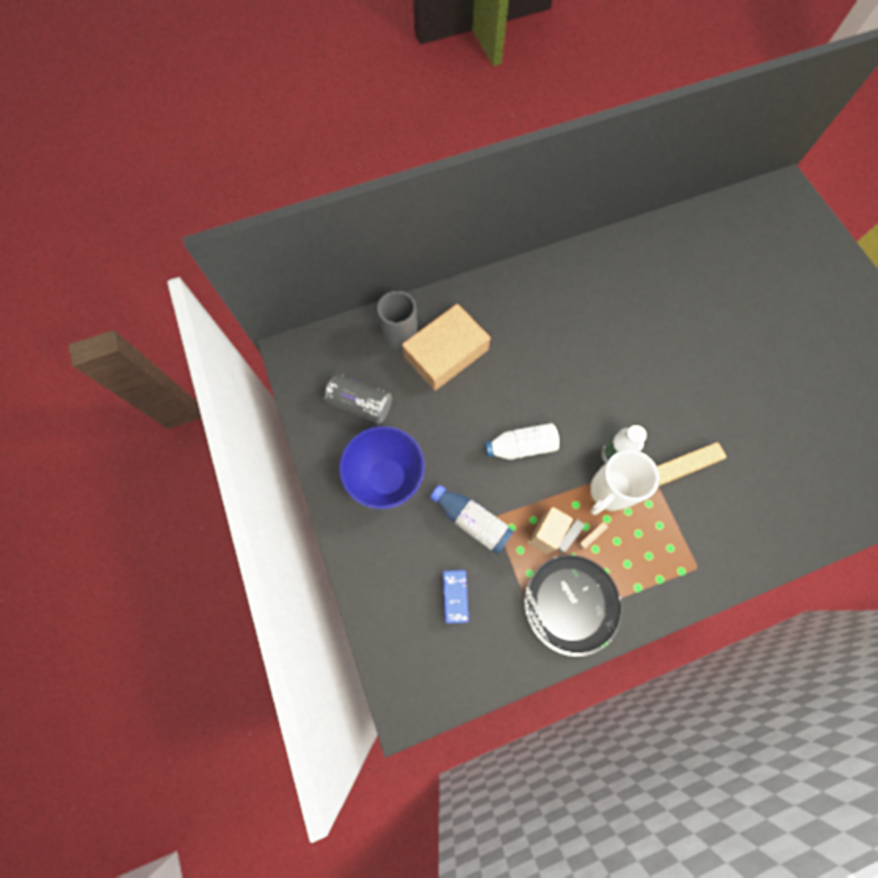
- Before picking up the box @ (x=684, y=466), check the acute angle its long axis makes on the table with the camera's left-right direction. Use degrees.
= 21
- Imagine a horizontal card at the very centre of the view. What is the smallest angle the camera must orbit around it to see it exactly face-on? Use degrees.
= 18
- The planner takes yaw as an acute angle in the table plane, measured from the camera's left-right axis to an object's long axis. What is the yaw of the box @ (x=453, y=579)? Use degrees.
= 87
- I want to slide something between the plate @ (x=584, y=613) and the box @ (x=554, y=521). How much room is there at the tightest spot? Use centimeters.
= 1.1
